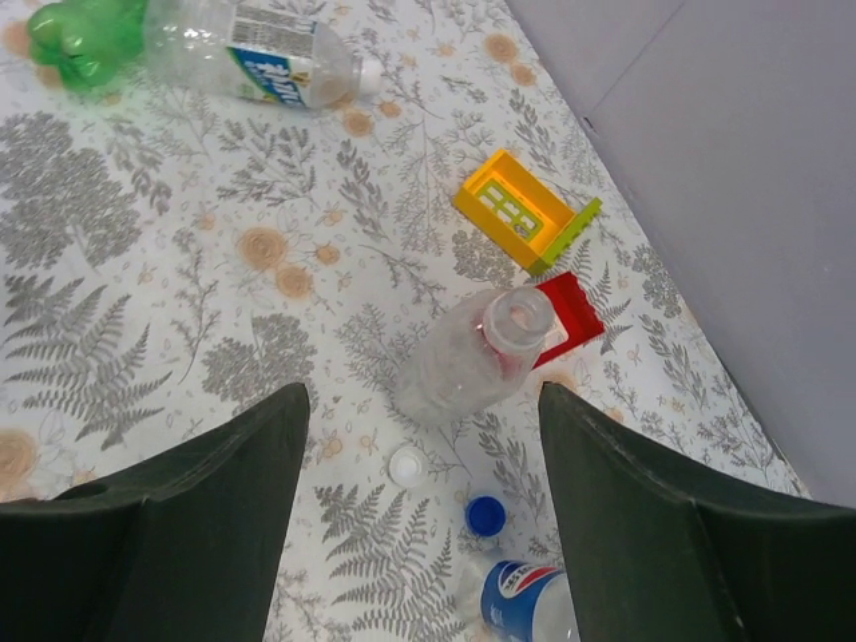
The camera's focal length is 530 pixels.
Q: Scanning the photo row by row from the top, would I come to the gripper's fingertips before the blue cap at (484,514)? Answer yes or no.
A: yes
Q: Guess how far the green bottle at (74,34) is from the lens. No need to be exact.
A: 40 centimetres
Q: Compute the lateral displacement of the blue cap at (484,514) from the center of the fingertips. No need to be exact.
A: right: 5 centimetres
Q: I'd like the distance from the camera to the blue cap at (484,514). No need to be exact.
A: 41 centimetres
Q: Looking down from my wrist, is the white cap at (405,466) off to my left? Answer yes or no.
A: yes
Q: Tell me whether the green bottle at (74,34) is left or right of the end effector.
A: left
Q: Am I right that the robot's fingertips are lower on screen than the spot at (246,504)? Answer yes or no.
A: no
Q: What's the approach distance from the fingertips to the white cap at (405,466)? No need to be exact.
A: 10 centimetres
